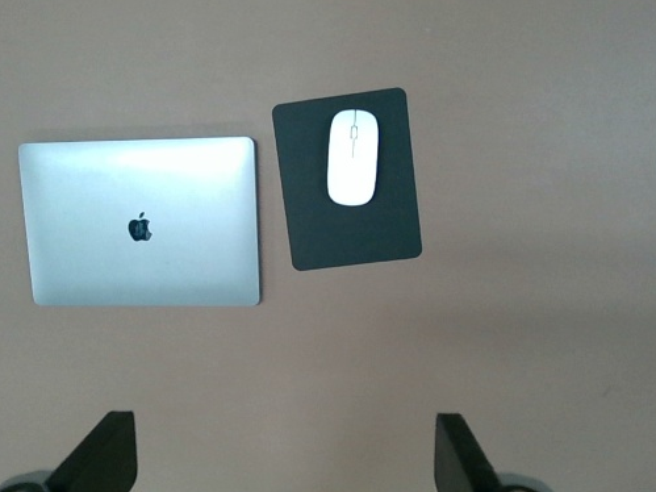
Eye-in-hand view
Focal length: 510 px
Now find how far point (360, 140) is from point (191, 126). Answer in meters. Return JSON.
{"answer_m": 0.211}
Now find how far point (158, 17) is from point (535, 161). Answer in meters. Return JSON.
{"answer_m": 0.489}
Now find how far point (133, 374) is from point (400, 228). Answer in meters. Return JSON.
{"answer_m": 0.402}
please estimate depth for point (400, 228)
Answer in meters. Return JSON.
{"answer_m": 0.636}
i need the depth for point (535, 161)
Answer in meters. Return JSON.
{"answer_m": 0.620}
How far into the scene is point (158, 17), counting from the camera? Answer in meters. Return JSON.
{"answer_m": 0.611}
